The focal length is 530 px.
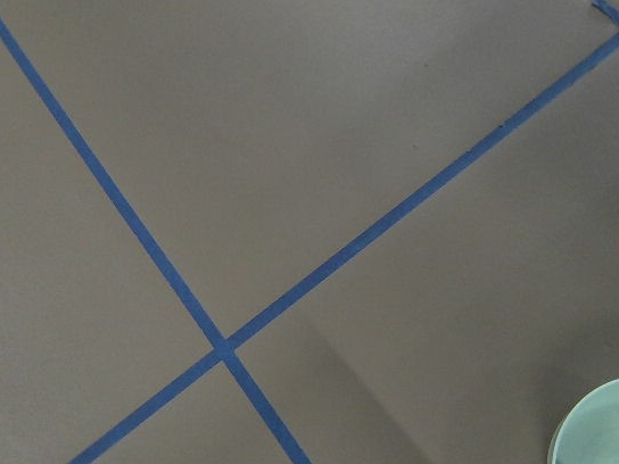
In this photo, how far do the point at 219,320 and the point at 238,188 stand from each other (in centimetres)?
10.5

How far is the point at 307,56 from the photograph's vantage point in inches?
17.85

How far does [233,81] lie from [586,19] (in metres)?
0.30

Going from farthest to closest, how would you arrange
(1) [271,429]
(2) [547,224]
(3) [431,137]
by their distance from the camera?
1. (3) [431,137]
2. (2) [547,224]
3. (1) [271,429]

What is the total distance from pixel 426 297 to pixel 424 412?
79 mm

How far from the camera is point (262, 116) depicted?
1.442 feet

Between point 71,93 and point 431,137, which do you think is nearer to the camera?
point 431,137

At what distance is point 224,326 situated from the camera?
0.39 meters

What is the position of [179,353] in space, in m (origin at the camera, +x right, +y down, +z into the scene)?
(-0.095, 0.088, 0.385)

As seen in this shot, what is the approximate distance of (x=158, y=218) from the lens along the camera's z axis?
419 millimetres

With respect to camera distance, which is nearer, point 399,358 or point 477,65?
point 399,358

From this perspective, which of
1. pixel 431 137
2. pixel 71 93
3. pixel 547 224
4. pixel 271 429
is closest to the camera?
pixel 271 429

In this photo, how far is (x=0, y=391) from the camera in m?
0.39

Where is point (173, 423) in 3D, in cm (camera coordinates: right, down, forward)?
(-9.5, 13.5, 36.9)

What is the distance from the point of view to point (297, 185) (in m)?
0.42

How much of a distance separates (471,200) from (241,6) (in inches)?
10.49

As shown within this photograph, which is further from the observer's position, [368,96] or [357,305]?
[368,96]

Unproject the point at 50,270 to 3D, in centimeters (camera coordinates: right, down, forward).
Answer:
(-20.3, 3.0, 41.5)

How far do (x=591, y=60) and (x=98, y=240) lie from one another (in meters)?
0.42

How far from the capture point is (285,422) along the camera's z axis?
1.190 ft

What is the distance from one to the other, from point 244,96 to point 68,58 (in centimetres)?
16.8

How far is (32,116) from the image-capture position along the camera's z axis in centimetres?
46.1

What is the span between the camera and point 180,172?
431 mm
